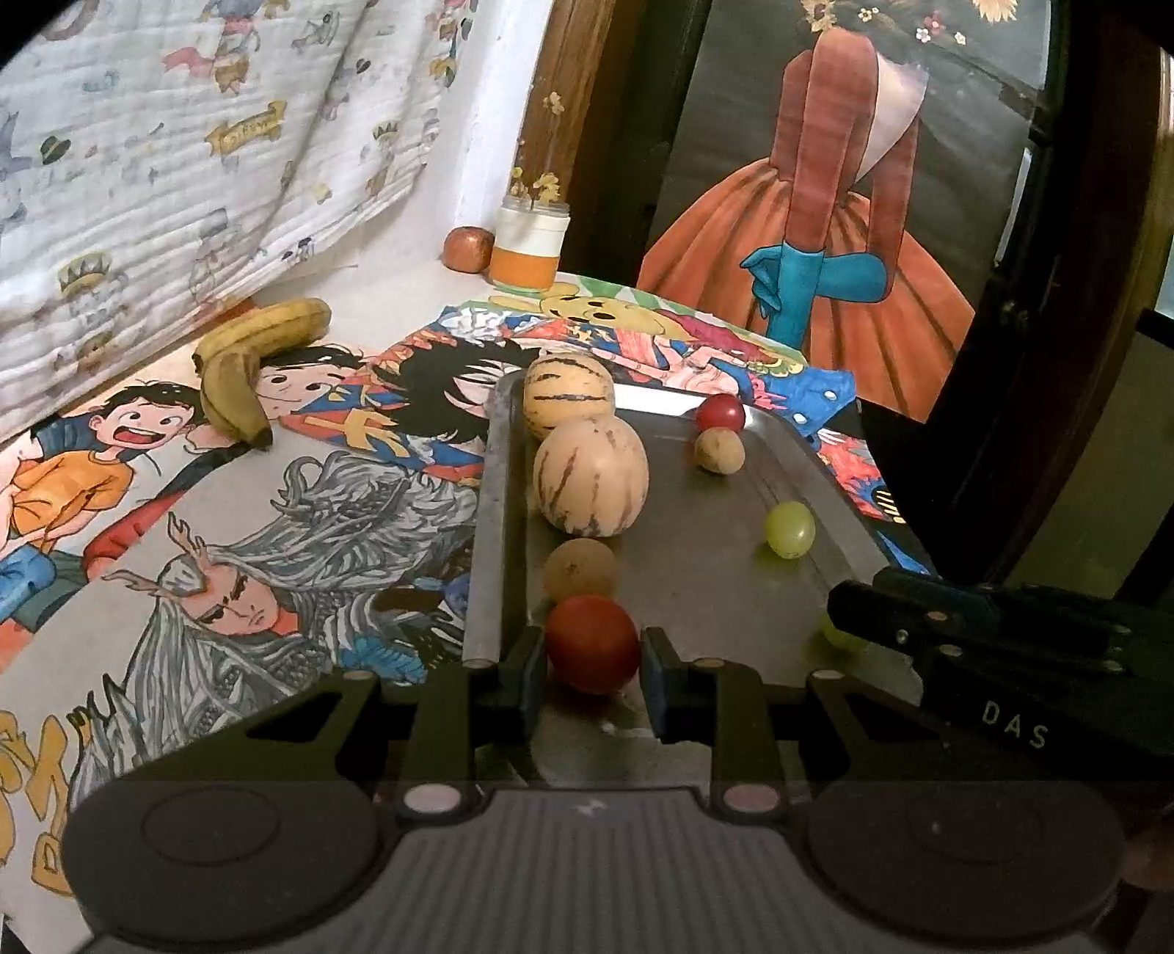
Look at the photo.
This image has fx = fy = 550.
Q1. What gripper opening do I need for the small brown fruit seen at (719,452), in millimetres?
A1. 29 millimetres

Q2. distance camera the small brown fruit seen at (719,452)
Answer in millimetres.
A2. 300 millimetres

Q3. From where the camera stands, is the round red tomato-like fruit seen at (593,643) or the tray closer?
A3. the round red tomato-like fruit

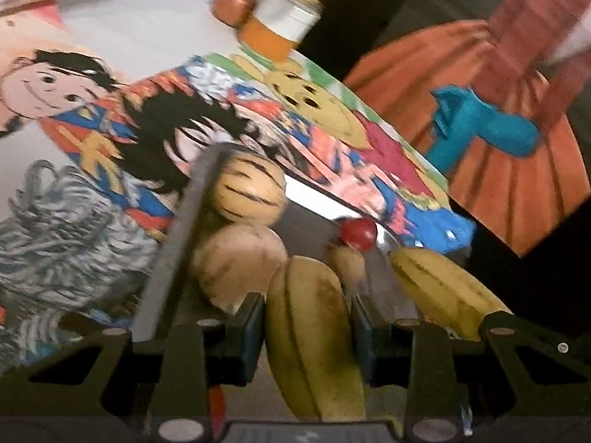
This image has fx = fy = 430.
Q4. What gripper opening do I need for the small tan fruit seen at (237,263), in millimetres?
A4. 52 millimetres

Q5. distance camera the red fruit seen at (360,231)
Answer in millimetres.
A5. 358 millimetres

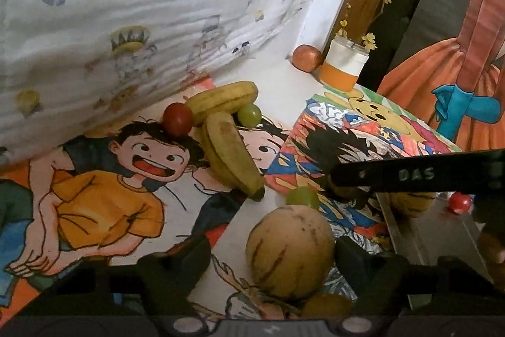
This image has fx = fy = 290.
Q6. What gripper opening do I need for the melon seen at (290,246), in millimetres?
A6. 47 millimetres

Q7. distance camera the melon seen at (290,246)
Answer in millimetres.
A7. 138 millimetres

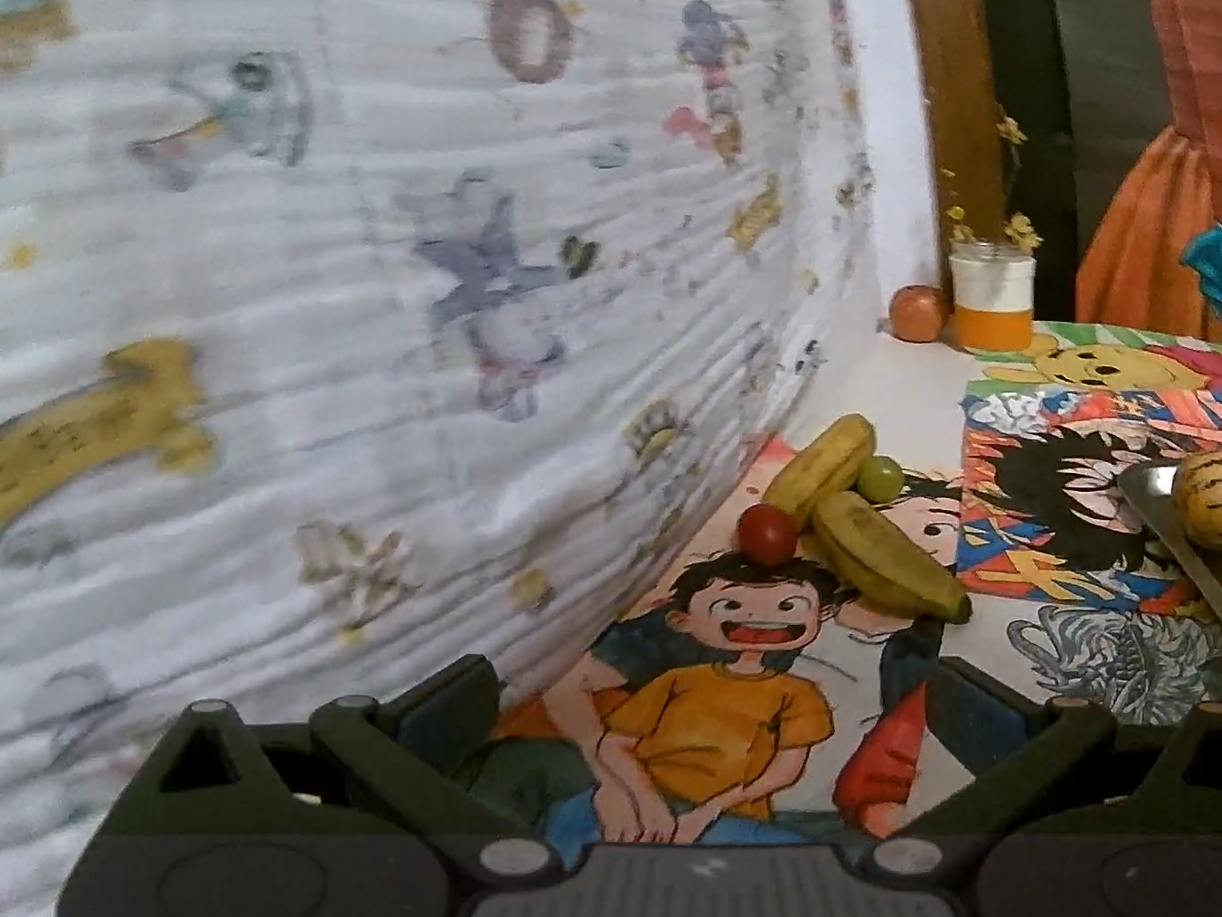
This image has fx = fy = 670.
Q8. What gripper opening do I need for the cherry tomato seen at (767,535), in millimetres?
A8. 29 millimetres

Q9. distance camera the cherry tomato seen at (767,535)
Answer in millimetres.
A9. 314 millimetres

